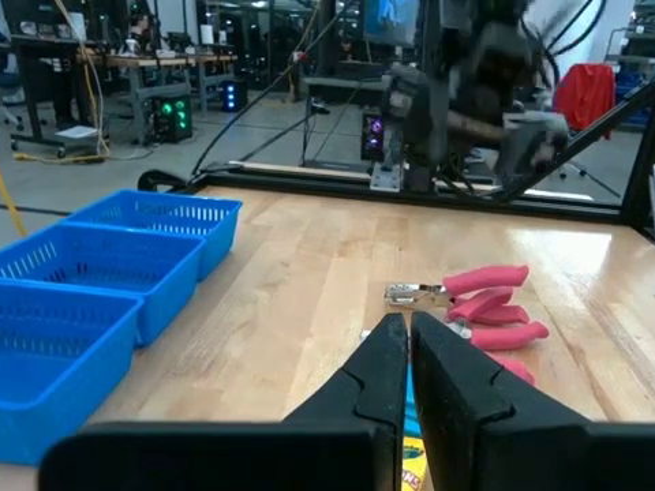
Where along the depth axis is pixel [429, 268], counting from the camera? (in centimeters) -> 52.3
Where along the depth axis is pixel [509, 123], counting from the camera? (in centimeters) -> 42.6
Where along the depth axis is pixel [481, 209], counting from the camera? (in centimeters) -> 71.9
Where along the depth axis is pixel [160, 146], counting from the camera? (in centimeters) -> 423.1
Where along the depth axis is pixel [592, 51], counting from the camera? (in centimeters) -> 401.3
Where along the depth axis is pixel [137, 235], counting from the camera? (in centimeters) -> 43.7
